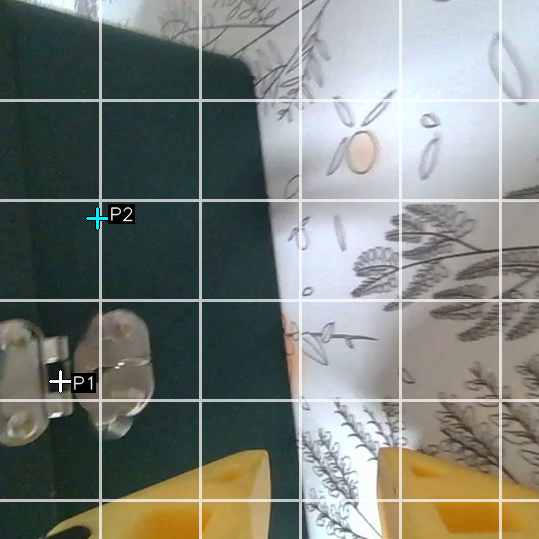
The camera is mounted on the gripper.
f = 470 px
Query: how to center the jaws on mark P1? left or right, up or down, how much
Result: left: 2 inches and up: 1 inch
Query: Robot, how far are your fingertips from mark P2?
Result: 3 inches
